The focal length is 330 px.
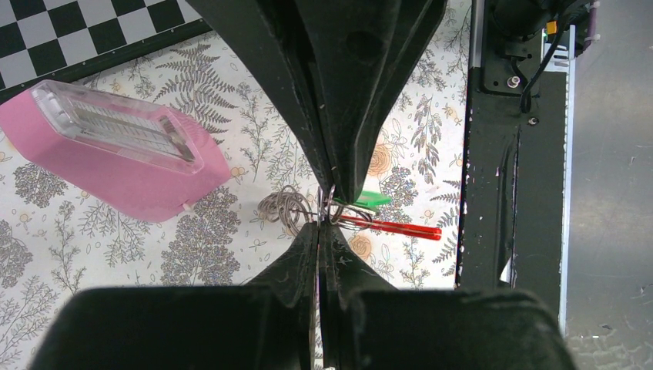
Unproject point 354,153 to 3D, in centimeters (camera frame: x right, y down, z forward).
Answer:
(0.8, -1.1, 10.2)

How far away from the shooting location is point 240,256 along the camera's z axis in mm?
381

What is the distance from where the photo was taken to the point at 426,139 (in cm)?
40.0

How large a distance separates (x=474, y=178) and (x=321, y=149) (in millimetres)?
342

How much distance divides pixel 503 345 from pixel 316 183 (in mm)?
364

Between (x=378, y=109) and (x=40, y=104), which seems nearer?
(x=378, y=109)

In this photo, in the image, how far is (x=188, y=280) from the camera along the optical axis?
0.377 metres

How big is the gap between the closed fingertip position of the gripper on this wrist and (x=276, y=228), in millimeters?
245

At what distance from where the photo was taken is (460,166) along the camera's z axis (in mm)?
398

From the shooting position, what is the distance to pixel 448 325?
31mm

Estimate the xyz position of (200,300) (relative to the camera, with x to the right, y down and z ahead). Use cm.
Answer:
(-1.3, 1.1, 3.2)

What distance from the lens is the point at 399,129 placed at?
40.1 cm

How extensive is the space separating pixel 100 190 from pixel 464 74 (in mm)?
406

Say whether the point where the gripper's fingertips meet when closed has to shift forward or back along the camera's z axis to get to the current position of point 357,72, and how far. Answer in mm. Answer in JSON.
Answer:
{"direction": "back", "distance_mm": 78}

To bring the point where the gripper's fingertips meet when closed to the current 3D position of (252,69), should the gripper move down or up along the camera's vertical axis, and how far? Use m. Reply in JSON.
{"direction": "up", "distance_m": 0.048}

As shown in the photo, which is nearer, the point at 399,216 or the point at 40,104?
the point at 40,104

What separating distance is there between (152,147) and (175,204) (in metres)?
0.101

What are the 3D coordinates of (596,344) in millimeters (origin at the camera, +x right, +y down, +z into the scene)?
(312, 181, 381)

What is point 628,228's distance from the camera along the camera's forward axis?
0.394m

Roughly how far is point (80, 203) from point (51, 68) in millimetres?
156

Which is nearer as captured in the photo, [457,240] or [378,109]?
[378,109]

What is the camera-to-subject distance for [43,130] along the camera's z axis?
0.191 m

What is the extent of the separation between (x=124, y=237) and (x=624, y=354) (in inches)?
23.41

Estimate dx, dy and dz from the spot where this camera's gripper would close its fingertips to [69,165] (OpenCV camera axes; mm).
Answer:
(-167, -34, 65)

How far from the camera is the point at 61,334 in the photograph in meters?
0.031

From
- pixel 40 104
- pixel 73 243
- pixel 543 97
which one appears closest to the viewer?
pixel 40 104

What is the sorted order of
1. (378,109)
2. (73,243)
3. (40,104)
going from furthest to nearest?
1. (73,243)
2. (40,104)
3. (378,109)
